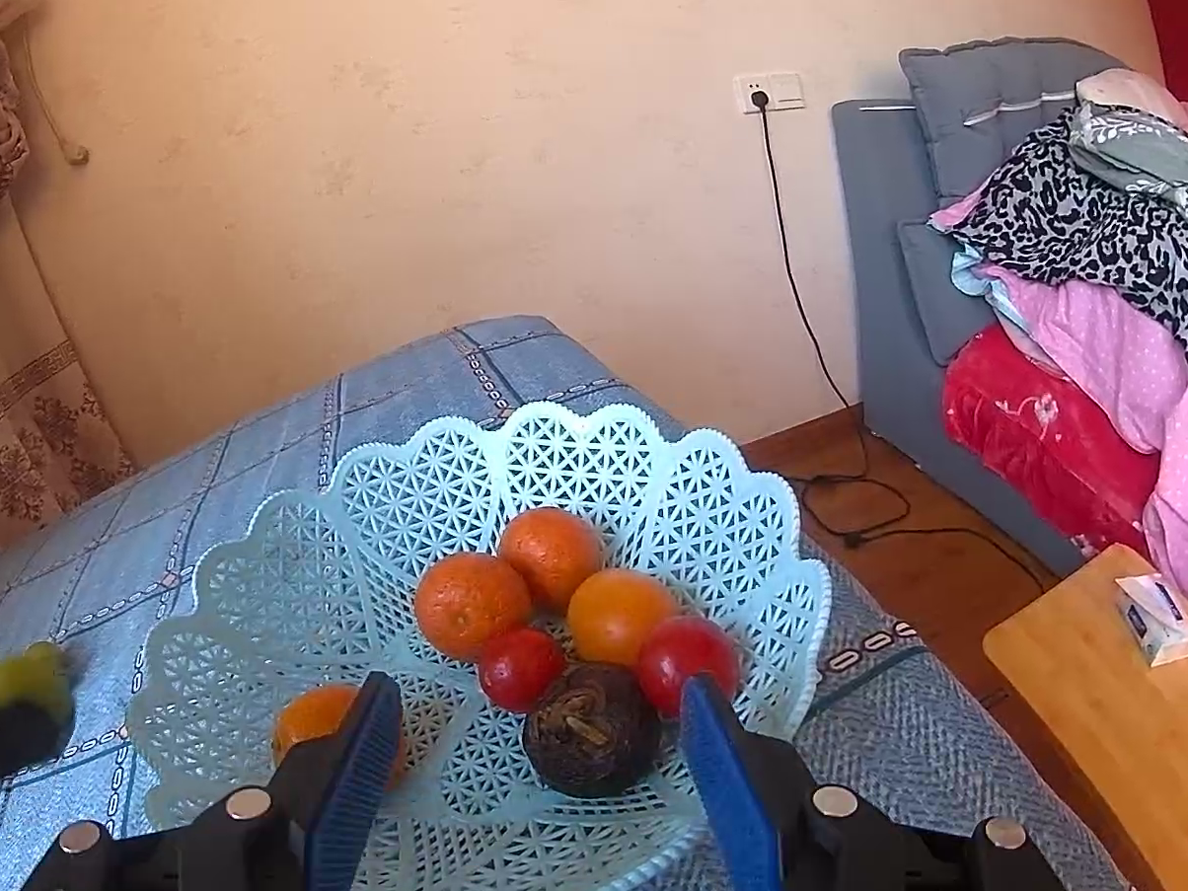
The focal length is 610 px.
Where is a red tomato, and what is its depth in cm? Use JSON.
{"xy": [682, 645], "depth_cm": 15.4}
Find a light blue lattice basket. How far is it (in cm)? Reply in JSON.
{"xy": [474, 851], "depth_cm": 15.0}
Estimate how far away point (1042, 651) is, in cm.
53.4
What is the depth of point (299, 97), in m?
0.83
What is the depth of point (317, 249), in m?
1.00
